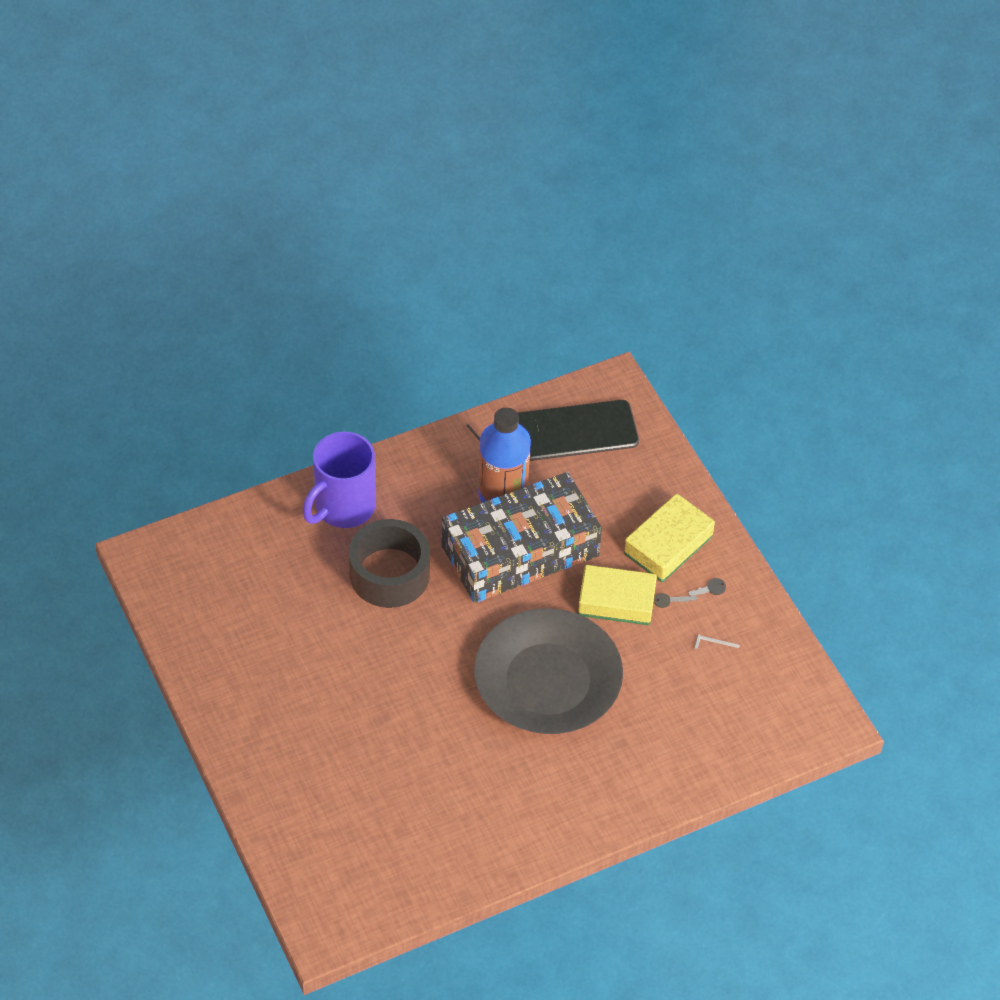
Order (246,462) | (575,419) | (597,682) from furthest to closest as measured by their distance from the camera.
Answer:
1. (246,462)
2. (575,419)
3. (597,682)

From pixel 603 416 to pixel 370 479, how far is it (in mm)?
337

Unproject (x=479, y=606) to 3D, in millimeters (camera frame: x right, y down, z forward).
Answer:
(-25, 129, 3129)

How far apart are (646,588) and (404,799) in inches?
15.71

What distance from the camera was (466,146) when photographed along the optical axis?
459.7cm

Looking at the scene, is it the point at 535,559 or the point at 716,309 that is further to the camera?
the point at 716,309

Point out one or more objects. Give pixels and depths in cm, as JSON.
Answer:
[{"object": "phone", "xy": [580, 429], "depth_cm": 328.3}, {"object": "bottle", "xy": [503, 456], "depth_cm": 312.5}]

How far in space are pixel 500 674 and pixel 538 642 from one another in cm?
6.6

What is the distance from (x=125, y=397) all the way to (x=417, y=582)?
127.5cm

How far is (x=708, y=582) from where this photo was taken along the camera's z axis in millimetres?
3155

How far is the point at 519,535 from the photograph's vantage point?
3.117 m

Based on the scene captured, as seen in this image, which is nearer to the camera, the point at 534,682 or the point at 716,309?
the point at 534,682

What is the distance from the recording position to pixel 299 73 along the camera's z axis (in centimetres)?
469.4

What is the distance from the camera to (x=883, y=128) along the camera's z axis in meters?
4.650

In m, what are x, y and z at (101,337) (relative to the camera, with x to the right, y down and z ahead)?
(-0.665, -0.271, 4.315)

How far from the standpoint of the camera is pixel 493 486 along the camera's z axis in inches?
124.94

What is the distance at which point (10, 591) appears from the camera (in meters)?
4.009

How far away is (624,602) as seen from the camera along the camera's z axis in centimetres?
310.1
